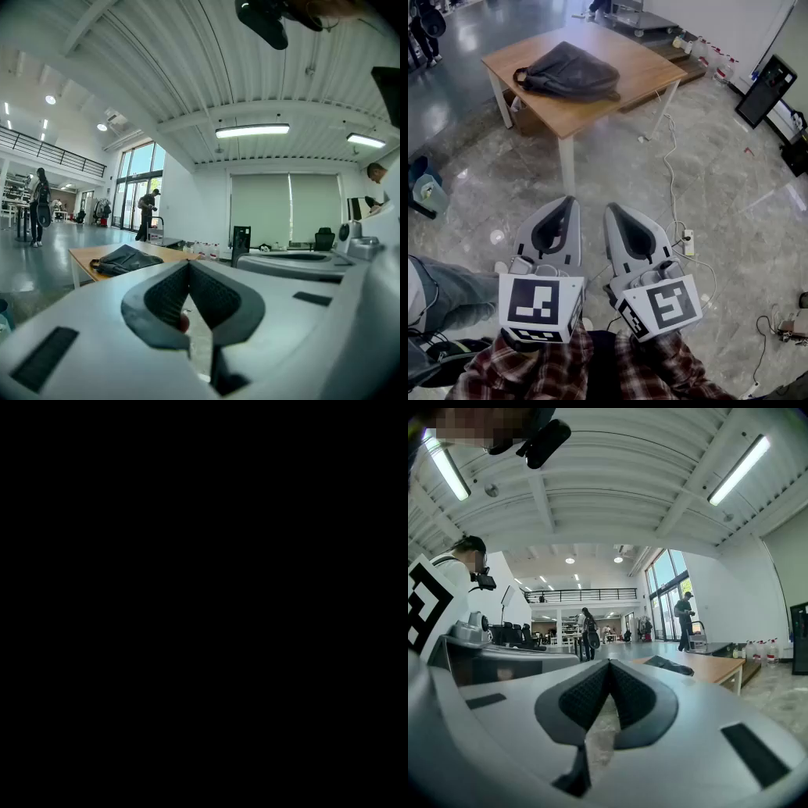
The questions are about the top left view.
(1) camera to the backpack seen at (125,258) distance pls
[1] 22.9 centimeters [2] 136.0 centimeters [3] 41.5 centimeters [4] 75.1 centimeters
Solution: [4]
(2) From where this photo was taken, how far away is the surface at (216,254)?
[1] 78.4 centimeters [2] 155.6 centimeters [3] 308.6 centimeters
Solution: [3]
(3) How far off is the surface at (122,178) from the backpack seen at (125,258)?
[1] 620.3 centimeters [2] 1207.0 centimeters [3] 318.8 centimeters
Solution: [1]
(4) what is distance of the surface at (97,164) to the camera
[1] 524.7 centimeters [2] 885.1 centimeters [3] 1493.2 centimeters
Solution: [1]
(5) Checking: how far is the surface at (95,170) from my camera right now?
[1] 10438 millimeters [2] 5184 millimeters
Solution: [2]
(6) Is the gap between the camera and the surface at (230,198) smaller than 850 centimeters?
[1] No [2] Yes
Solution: [2]
